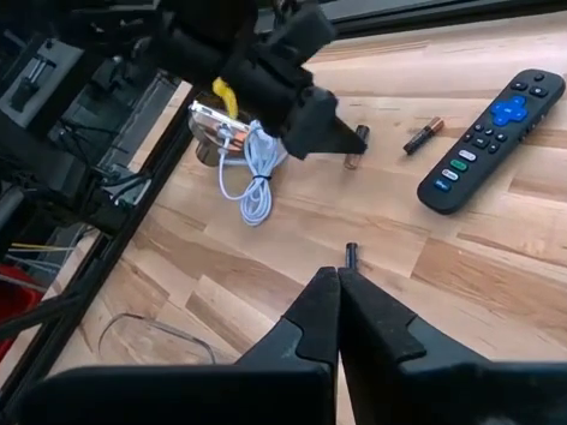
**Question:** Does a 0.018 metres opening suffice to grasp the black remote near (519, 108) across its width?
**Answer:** Nope

